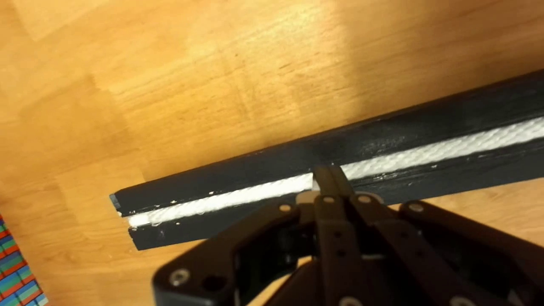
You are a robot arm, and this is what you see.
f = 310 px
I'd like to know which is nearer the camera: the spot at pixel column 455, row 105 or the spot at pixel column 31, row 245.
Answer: spot at pixel column 455, row 105
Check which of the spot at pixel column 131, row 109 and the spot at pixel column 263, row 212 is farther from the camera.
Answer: spot at pixel column 131, row 109
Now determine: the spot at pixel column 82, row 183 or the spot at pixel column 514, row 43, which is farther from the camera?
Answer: spot at pixel column 82, row 183
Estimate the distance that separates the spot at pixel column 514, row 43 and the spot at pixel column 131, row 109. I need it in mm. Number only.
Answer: 360
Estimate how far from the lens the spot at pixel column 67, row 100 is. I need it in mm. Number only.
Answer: 371
